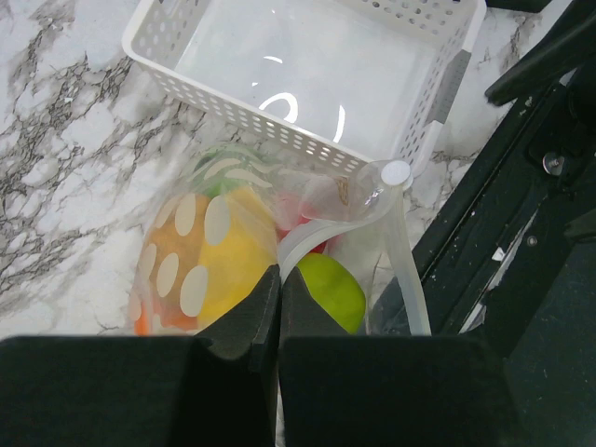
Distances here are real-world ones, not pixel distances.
The spot at pixel column 509, row 268 is how far from the spot at pixel column 187, row 282? A rough figure will do.
Answer:
358mm
What's the depth to the spot at pixel column 156, row 192? A rough figure will do.
Answer:
389mm
Which is closer: the spot at pixel column 509, row 268, the spot at pixel column 299, row 302?
Answer:
the spot at pixel column 299, row 302
So is the spot at pixel column 187, row 282 further from the camera than 500mm, would you say?
Answer:
no
the depth at the spot at pixel column 241, row 23? A rough figure will do.
Answer:
418mm
please estimate depth for the spot at pixel column 75, row 292
A rough figure will do.
Answer:
369mm
What's the spatial distance between the spot at pixel column 156, row 192 and the spot at pixel column 299, row 302? A rough figure will do.
Answer:
331mm
What depth does the camera see the spot at pixel column 220, row 141 at? A rough figure will do.
Answer:
401mm
